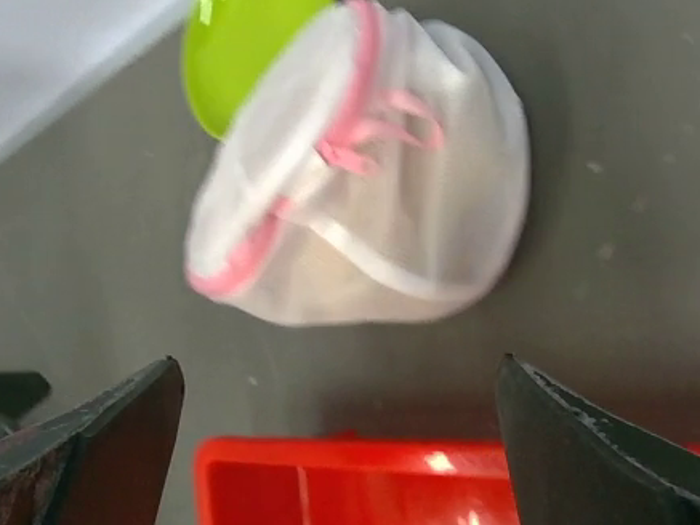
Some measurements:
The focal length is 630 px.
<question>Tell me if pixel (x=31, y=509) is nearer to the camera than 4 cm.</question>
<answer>No</answer>
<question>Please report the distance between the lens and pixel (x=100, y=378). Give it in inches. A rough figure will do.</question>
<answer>23 in</answer>
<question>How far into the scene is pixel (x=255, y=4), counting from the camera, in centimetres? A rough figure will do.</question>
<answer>46 cm</answer>
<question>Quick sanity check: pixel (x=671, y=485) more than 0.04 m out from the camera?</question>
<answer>Yes</answer>
